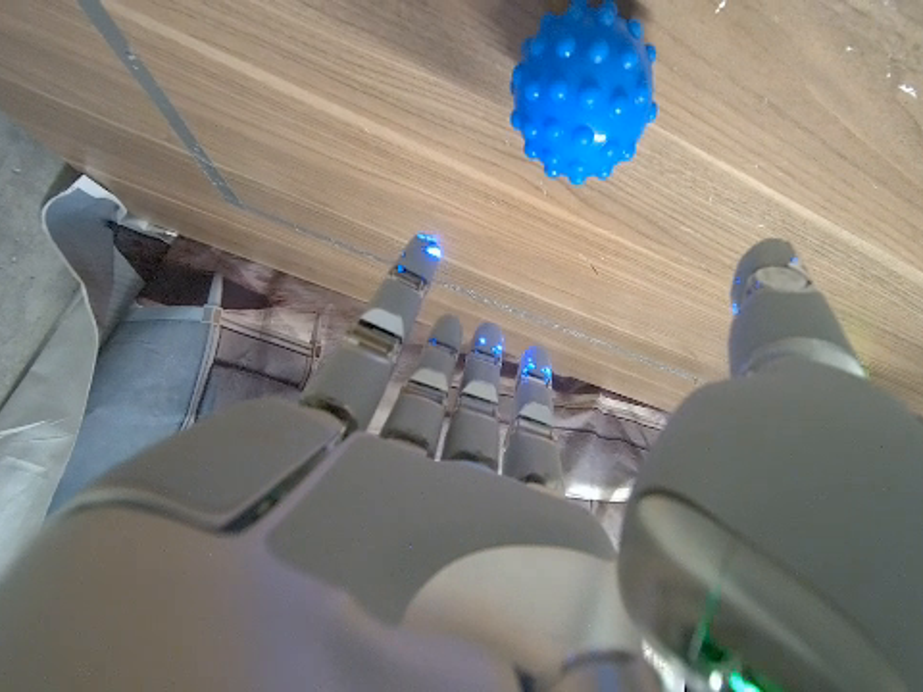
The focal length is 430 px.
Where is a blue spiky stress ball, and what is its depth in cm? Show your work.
Location: (585, 102)
Endpoints: (512, 92), (652, 92)
Span in pixels = 652 - 512 = 140 px
True span ~ 5.4 cm
Depth = focal length * true span / span in pixels = 430 * 5.4 / 140 = 16.6 cm
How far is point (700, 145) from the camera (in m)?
0.229
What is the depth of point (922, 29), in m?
0.154
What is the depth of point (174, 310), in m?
0.667
